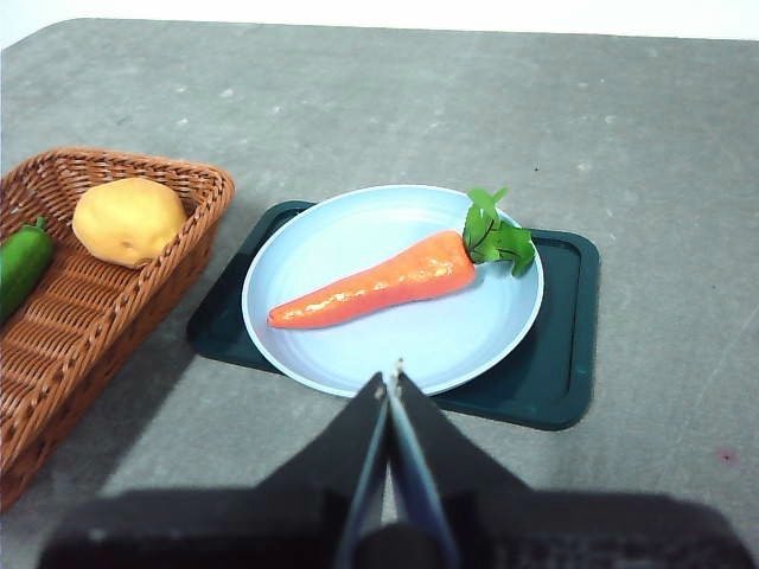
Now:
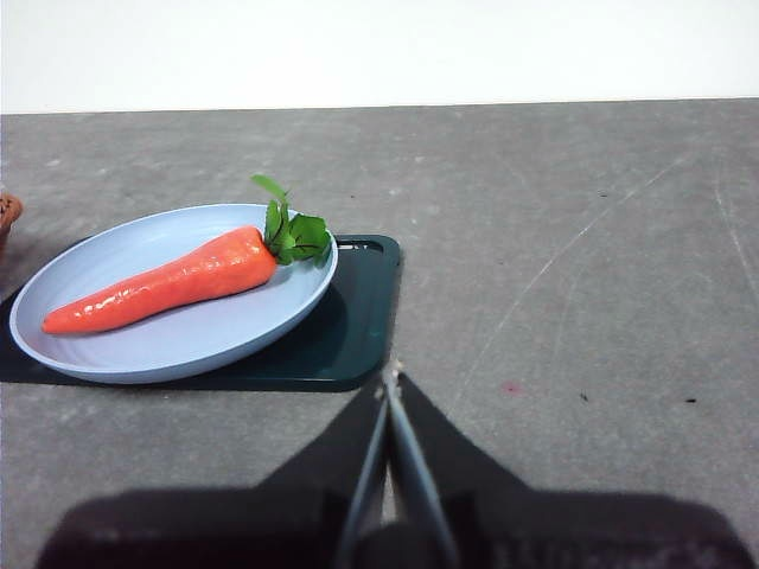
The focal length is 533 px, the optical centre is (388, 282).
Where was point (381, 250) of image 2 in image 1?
[578, 255]
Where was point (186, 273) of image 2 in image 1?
[395, 280]
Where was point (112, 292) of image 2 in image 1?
[329, 293]
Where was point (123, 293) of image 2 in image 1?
[339, 296]
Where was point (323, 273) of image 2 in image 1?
[522, 287]
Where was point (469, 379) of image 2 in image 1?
[681, 438]
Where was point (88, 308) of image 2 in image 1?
[309, 308]
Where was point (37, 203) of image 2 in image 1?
[222, 147]
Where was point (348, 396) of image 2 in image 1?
[554, 437]
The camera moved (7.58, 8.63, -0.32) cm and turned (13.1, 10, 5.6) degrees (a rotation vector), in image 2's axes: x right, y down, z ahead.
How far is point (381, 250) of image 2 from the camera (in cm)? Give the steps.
Same point in image 1: (578, 255)
Lens distortion: small
With the camera's turn undone = (578, 255) rotated by (-13.1, -10, -5.6) degrees = (482, 363)
Shift in y = 363 − 250 = 113 px
Pixels from centre = 363 − 282 = 81 px
Depth = (focal length × move down − pixels from centre × move ahead) / shift = (533 × 8.63 − 81 × (-0.32)) / 113 = (4599.79 − (-25.92)) / 113 = 4625.71 / 113 = 40.9 cm
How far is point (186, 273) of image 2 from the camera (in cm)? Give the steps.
Same point in image 1: (395, 280)
Lens distortion: small
With the camera's turn undone = (395, 280) rotated by (-13.1, -10, -5.6) degrees = (306, 409)
Shift in y = 409 − 273 = 136 px
Pixels from centre = 409 − 282 = 127 px
Depth = (focal length × move down − pixels from centre × move ahead) / shift = (533 × 8.63 − 127 × (-0.32)) / 136 = (4599.79 − (-40.64)) / 136 = 4640.43 / 136 = 34.1 cm
